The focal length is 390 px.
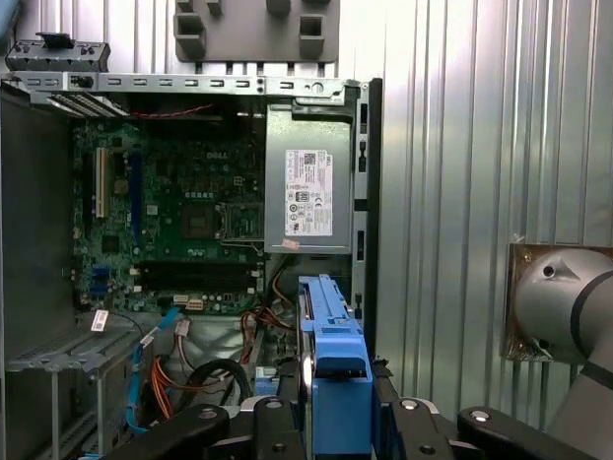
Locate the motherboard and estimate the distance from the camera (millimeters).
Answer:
(186, 210), 487 millimeters

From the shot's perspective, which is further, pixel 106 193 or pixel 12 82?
pixel 106 193

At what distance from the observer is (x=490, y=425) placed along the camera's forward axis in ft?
0.334

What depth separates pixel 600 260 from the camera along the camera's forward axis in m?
0.466

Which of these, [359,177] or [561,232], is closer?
[359,177]

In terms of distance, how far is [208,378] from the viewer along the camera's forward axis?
18.04 inches

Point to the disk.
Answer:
[333, 370]

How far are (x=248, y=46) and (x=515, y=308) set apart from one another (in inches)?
19.06

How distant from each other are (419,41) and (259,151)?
0.252 metres

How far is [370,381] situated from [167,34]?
1.690 feet

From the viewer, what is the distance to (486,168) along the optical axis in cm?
51.4

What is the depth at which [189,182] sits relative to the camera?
48.7 cm

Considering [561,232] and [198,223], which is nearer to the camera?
[198,223]

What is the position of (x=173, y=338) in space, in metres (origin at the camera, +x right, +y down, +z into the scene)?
(-0.171, 0.140, 0.499)

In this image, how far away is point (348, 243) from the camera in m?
0.354

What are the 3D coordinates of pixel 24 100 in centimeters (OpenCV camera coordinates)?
(-28.3, -12.9, 38.5)

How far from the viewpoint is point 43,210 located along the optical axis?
16.67 inches

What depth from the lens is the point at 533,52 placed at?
51.3 centimetres

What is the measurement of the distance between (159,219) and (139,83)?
197 millimetres
